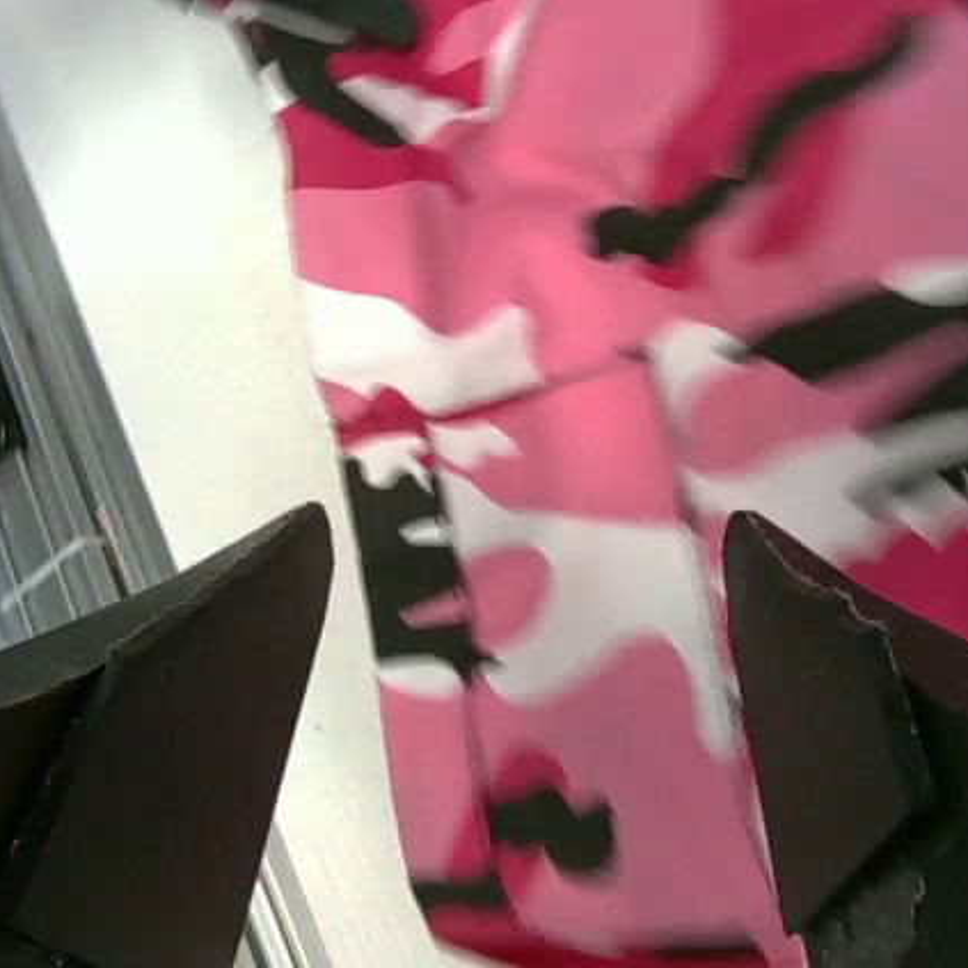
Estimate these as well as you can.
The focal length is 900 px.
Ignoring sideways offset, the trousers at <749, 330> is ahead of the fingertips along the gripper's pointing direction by 10.0 centimetres.
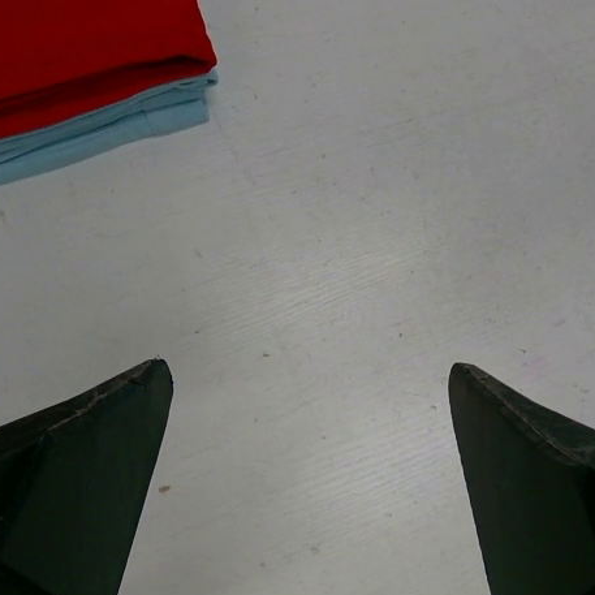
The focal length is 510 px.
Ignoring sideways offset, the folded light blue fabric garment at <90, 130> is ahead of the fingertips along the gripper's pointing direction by 21.7 centimetres.
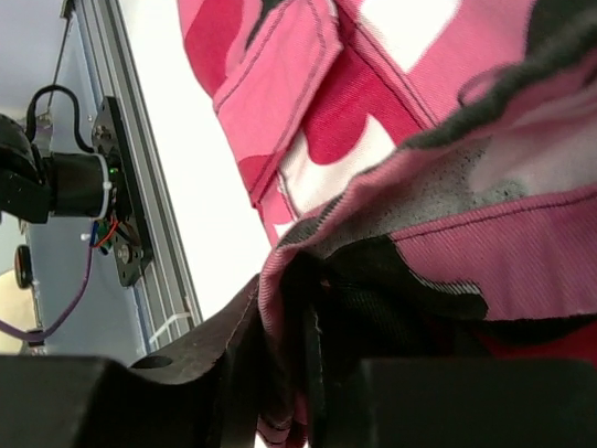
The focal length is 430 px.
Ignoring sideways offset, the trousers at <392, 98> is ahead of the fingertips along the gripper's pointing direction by 6.4 centimetres.
